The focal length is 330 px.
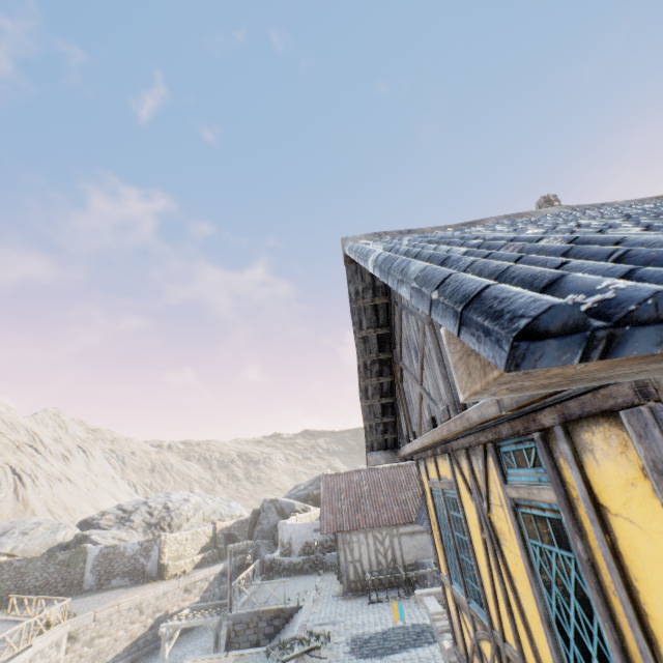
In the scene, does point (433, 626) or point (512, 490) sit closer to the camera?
point (512, 490)

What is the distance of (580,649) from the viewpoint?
2.06 metres

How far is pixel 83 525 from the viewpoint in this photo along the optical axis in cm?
3466

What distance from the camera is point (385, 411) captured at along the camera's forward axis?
643 cm

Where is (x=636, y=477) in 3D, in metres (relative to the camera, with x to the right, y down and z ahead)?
(1.37, 0.65, 1.49)

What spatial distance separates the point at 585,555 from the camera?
1.86m

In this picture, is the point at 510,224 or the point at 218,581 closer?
the point at 510,224

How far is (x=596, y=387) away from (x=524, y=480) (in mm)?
1282

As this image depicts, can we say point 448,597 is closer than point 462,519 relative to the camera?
No

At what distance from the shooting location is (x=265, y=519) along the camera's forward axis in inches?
1323

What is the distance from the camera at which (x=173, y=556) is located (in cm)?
2867

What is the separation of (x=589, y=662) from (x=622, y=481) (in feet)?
4.45

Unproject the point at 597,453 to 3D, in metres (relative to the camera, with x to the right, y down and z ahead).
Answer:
(1.37, 0.63, 1.70)

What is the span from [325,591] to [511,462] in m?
21.2

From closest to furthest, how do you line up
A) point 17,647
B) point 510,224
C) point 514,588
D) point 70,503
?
point 514,588 → point 510,224 → point 17,647 → point 70,503

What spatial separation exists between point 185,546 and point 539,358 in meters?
37.6

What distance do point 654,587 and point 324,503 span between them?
70.0ft

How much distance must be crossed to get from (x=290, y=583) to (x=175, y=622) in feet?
21.8

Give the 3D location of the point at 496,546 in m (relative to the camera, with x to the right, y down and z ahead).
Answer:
(1.53, 1.99, 3.06)

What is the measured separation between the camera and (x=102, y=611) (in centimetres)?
2047

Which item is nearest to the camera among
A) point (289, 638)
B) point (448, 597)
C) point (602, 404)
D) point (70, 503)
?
point (602, 404)

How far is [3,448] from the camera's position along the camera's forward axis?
58.4 meters

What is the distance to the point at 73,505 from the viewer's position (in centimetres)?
5588
